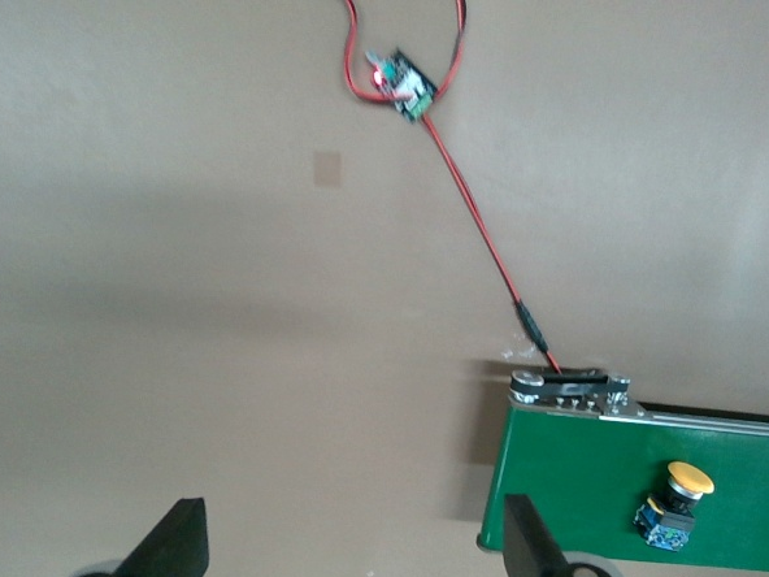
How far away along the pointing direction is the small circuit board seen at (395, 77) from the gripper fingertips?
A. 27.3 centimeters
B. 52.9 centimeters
A
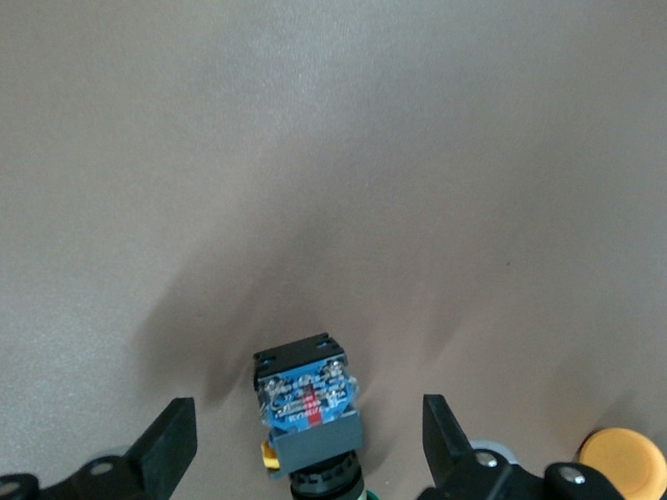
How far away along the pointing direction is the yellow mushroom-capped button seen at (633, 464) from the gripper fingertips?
3.2 centimeters
